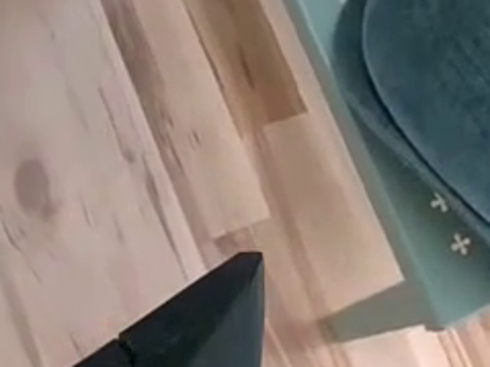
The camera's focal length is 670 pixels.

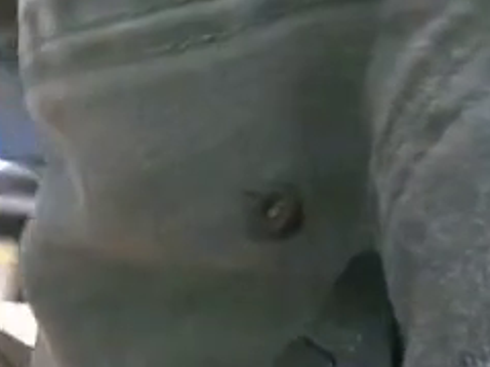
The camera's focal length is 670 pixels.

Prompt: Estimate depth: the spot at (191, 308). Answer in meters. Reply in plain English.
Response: Maybe 0.105 meters.

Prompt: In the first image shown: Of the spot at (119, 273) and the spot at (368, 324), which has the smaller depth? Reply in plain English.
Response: The spot at (368, 324), I think.

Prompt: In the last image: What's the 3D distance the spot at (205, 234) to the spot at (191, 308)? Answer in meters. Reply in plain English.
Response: Looks like 0.013 meters.

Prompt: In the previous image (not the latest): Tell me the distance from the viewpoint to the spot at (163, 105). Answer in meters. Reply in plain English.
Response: Somewhere near 0.379 meters.

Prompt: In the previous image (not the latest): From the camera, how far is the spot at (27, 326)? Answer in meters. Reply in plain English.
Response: 0.344 meters, roughly.

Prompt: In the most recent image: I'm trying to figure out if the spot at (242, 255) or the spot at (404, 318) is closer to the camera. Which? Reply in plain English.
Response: The closer one is the spot at (404, 318).

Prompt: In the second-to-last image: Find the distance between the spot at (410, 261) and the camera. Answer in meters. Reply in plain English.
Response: Approximately 0.224 meters.

